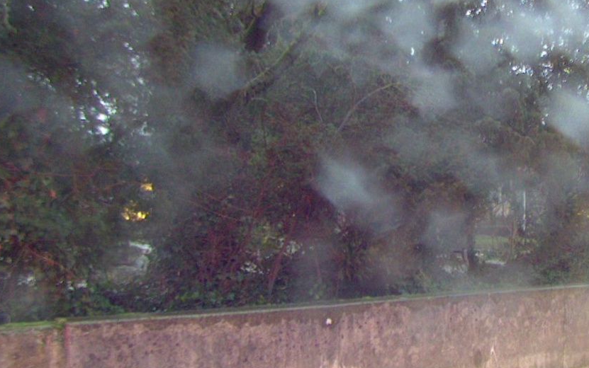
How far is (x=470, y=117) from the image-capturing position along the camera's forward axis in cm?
951

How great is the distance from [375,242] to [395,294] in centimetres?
70

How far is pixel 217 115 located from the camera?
8380mm

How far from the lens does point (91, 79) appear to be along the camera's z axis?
6.49 metres

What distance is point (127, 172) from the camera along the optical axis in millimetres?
6060

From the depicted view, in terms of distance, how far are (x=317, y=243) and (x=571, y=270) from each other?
3.84 metres

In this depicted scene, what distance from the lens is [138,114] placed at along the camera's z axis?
7.01m

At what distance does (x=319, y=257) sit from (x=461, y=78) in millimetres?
3361

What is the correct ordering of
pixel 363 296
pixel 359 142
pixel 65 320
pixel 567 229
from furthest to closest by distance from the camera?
pixel 567 229
pixel 359 142
pixel 363 296
pixel 65 320

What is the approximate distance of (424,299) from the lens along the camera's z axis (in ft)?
22.2

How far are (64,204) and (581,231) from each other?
20.3 ft

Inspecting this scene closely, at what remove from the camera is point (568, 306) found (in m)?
6.50

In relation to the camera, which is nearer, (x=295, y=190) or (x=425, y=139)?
(x=295, y=190)

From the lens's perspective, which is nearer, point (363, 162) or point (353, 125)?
point (363, 162)

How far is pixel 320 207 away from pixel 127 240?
1.78 metres

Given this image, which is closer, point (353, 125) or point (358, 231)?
point (358, 231)

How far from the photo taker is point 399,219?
7.35 meters

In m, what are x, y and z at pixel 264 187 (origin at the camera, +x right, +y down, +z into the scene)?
(-0.29, 0.04, 7.16)

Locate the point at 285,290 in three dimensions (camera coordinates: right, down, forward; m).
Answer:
(-0.08, 0.97, 6.69)

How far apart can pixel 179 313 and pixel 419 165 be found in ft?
8.89

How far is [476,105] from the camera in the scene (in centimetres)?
1087

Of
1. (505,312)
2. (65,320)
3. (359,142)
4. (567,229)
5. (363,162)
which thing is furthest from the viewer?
(567,229)

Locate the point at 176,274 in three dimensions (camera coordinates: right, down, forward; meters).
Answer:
(-1.39, 1.05, 8.58)
